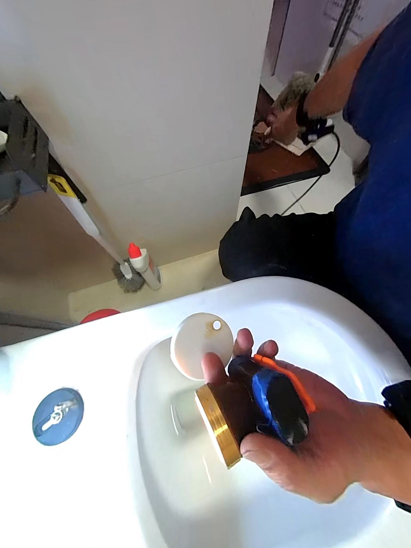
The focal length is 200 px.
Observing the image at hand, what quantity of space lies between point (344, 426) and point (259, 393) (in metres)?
0.092

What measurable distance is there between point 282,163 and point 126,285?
3.061 feet

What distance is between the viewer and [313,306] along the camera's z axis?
0.987 feet

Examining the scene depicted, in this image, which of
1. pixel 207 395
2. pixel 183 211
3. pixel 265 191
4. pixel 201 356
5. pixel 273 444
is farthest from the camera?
pixel 265 191

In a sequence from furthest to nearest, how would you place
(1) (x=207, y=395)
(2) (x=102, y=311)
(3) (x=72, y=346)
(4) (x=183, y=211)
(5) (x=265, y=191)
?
(5) (x=265, y=191) > (2) (x=102, y=311) > (4) (x=183, y=211) > (3) (x=72, y=346) > (1) (x=207, y=395)

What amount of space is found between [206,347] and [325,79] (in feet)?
1.882

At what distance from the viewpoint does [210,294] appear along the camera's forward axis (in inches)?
12.30

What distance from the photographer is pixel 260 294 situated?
0.310 m

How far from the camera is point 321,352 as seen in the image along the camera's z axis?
1.154ft

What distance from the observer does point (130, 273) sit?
641 millimetres

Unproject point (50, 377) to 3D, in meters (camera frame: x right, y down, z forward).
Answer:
(-0.215, 0.143, 0.275)

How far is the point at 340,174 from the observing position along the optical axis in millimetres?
934

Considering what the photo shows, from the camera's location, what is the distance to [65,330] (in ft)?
0.972

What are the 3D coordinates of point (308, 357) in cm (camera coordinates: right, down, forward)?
(19.0, 15.3, 35.8)

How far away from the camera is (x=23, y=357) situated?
28.5 cm

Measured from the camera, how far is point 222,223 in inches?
26.77

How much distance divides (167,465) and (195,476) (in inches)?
2.70

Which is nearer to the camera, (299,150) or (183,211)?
(183,211)

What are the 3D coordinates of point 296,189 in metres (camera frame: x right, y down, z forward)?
(0.426, -0.392, 0.900)

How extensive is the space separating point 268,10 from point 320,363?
0.732 meters

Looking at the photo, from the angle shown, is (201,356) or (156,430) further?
(156,430)

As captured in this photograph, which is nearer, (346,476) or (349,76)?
(346,476)

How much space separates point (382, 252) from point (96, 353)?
0.486m
